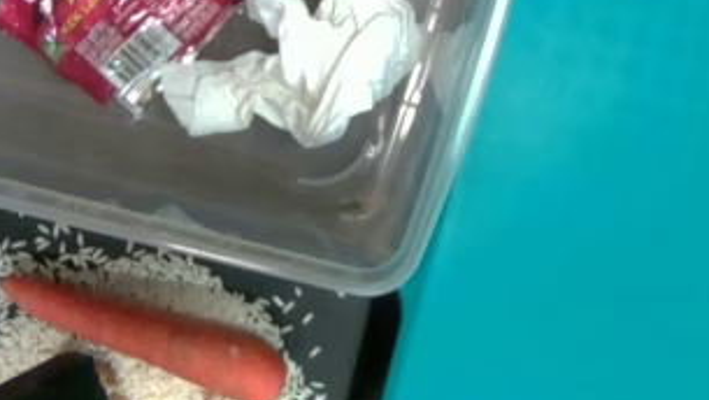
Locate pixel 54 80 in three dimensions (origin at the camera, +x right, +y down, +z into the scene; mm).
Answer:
(-132, -54, 354)

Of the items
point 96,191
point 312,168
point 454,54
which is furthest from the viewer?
point 312,168

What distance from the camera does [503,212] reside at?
1.235 ft

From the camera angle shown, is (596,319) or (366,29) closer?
(366,29)

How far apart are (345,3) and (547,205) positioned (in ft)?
0.476

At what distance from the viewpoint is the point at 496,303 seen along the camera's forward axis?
384 millimetres

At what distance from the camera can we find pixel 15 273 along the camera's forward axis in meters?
0.371

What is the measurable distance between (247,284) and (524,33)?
18.1 cm

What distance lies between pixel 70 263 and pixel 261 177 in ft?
0.307

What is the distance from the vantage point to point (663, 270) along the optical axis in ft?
1.258

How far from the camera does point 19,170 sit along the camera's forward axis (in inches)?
13.17

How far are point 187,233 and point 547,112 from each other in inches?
7.43

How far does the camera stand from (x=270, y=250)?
277 mm

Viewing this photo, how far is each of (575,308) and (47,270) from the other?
253mm

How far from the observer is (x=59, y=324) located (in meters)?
0.364

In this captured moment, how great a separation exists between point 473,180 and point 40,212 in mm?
193

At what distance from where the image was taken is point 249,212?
0.363 m

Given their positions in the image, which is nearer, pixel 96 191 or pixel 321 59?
pixel 321 59

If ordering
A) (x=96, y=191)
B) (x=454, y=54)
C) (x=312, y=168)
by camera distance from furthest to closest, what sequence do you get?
(x=312, y=168), (x=96, y=191), (x=454, y=54)

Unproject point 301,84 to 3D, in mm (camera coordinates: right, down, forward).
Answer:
(-22, -49, 325)

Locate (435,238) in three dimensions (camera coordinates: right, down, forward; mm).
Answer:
(41, 19, 377)

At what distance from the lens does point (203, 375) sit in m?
0.358

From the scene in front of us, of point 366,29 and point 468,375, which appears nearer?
point 366,29
